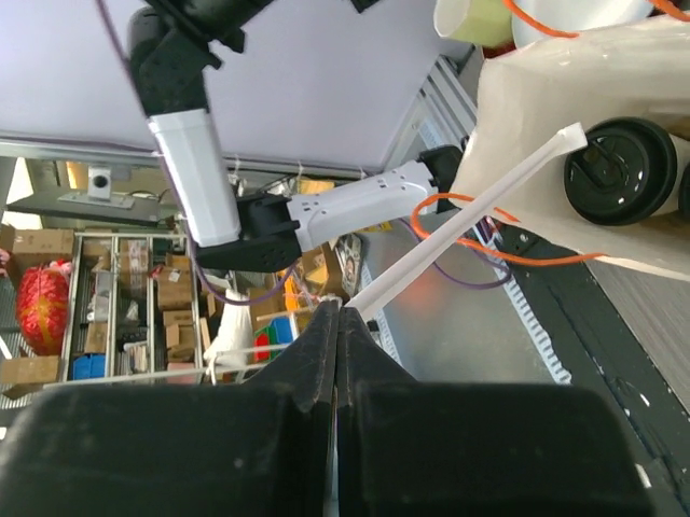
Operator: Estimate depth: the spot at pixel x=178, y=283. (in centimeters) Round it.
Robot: Roughly 309cm from the viewpoint.
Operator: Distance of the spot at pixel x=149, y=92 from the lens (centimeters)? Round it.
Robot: 36cm or so.
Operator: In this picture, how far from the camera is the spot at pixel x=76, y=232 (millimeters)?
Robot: 2949mm, roughly.
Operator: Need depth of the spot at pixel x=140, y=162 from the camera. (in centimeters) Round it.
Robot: Close to 76cm.
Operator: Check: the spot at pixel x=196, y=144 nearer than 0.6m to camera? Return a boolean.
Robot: True
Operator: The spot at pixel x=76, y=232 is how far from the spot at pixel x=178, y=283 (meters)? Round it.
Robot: About 0.78m.
